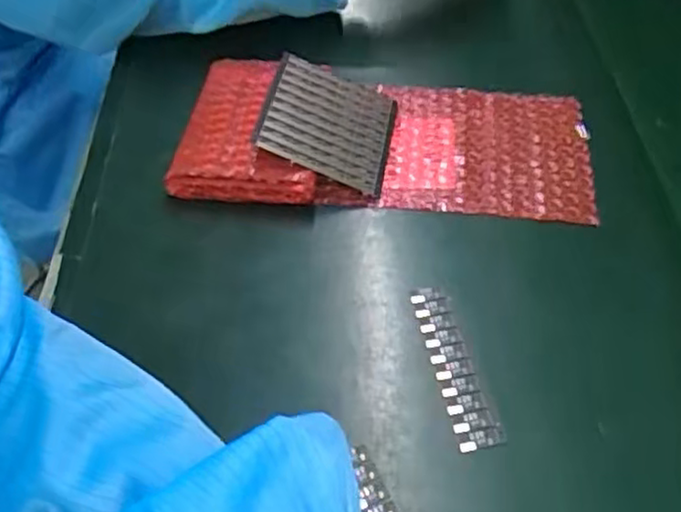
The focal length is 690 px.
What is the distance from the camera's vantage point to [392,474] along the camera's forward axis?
0.330m

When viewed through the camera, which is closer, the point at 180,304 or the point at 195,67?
the point at 180,304

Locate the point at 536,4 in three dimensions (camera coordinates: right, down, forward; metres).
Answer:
(0.155, -0.199, 0.546)

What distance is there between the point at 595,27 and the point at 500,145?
153 mm

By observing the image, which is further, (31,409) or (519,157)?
(519,157)

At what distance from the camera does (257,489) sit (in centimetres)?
24.3

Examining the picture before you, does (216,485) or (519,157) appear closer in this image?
(216,485)

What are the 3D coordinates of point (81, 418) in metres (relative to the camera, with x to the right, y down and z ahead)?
(-0.102, 0.064, 0.273)

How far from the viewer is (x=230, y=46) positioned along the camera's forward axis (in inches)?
20.90

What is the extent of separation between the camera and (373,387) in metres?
0.357

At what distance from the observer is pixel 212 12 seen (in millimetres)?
526

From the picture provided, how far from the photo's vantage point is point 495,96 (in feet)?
1.636

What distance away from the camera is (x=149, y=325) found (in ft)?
1.303

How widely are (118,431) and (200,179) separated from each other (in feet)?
0.649

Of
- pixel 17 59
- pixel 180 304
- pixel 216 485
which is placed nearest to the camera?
pixel 216 485

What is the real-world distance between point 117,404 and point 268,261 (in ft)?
0.504

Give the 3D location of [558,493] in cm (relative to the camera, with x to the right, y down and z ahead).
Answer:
(10.1, 11.0, 32.1)

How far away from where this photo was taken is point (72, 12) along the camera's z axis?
53.8cm

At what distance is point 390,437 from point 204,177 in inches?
7.80

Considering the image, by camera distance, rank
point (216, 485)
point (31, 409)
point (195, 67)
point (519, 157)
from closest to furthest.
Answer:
point (216, 485)
point (31, 409)
point (519, 157)
point (195, 67)

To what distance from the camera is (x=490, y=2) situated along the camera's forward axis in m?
0.568

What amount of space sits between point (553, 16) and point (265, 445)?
437 millimetres

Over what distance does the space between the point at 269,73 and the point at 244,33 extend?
0.263 ft
